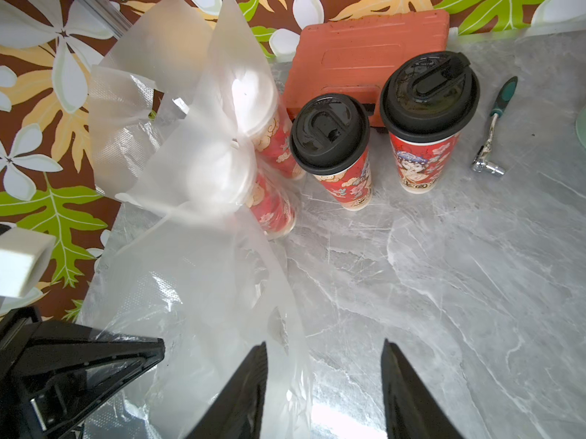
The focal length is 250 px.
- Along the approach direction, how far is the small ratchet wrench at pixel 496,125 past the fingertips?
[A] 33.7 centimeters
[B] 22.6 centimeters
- [A]
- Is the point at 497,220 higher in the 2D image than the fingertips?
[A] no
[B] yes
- [B]
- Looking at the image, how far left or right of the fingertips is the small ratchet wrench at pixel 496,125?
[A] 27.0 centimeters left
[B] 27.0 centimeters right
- [B]
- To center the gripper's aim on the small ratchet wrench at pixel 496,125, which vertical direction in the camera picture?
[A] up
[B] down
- [A]
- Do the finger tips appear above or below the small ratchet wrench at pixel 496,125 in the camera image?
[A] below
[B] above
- [A]
